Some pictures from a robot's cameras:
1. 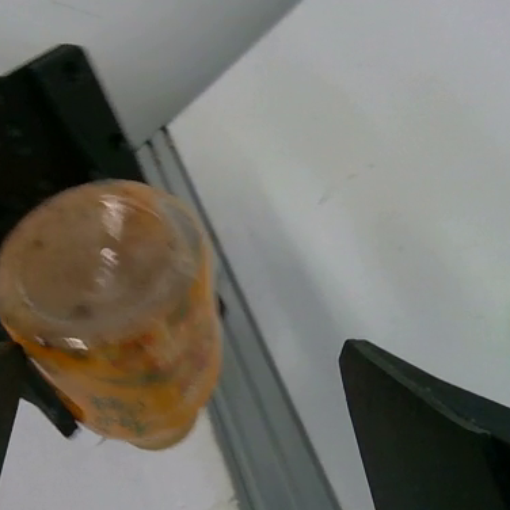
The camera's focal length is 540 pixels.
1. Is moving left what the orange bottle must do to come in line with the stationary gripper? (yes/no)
no
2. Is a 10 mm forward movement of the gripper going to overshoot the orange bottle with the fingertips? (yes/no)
no
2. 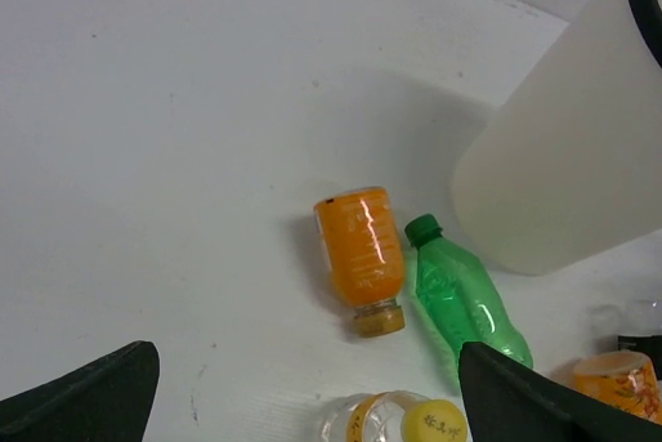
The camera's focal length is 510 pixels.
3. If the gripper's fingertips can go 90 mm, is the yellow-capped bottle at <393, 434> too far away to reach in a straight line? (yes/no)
yes
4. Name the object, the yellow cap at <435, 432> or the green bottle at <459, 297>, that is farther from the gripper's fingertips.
the green bottle
